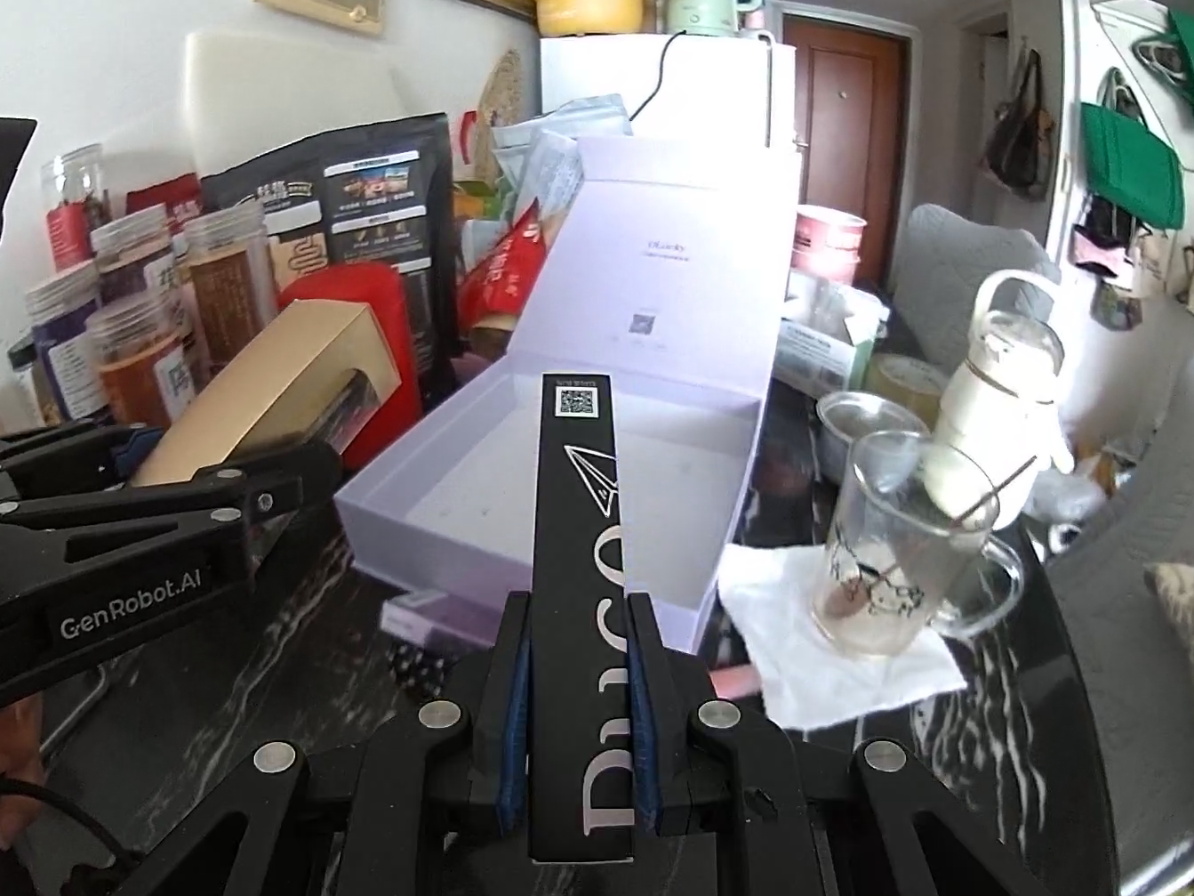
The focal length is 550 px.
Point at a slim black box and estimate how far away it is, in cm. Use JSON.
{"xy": [582, 818], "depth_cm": 7.8}
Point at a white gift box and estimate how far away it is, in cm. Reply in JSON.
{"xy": [661, 279], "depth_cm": 45.6}
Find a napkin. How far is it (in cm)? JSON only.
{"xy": [814, 685], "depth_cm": 25.8}
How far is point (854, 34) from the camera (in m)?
2.481
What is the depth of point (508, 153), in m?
0.660
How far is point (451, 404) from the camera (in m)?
0.406
